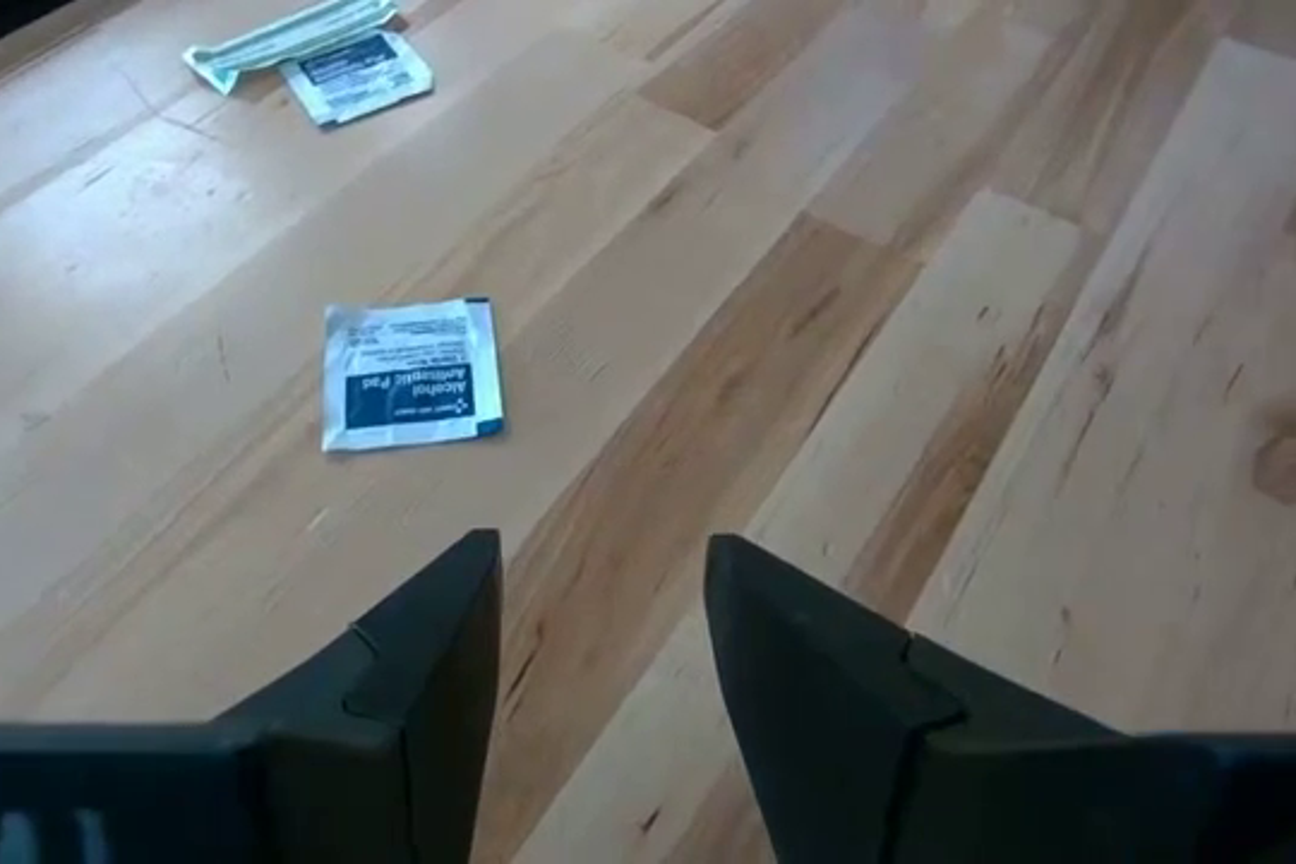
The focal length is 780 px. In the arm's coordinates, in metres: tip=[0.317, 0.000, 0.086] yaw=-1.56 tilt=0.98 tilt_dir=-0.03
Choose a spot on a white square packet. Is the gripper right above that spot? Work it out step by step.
White square packet: at (411, 373)
Spot straight below the gripper: (571, 738)
Gap right in the picture ≈ -0.046 m
Gap up in the picture ≈ 0.104 m
Picture right, in the arm's axes = (cos(yaw), sin(yaw)) = (cos(-1.56), sin(-1.56)) = (0.011, -1.000)
Picture up, in the arm's axes = (-sin(yaw), cos(yaw)) = (1.000, 0.011)
Move = gap right × picture right + gap up × picture up = -0.046 × (0.011, -1.000) + 0.104 × (1.000, 0.011) = (0.103, 0.047) m
Goal = tip + move = (0.317, 0.000) + (0.103, 0.047) = (0.420, 0.047) m
Distance to move = √(0.103² + 0.047²) = 0.113 m
Lined up (within 0.02 m)? 0.113 ≥ 0.02, so no
